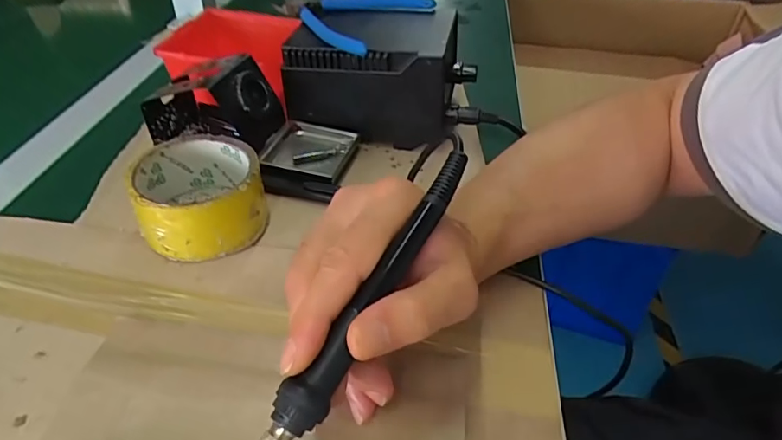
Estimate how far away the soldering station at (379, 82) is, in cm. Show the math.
Opposite edges: (281, 78), (476, 78)
True size ≈ 18.0 cm
Size in pixels = 476 - 281 = 195 px
Focal length ≈ 520 px
Distance = focal length × true size / size in pixels = 520 × 18.0 / 195 = 48.0 cm
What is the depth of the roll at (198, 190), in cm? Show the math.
Opposite edges: (129, 197), (266, 197)
True size ≈ 9.5 cm
Size in pixels = 266 - 129 = 137 px
Distance = focal length × true size / size in pixels = 520 × 9.5 / 137 = 36.1 cm
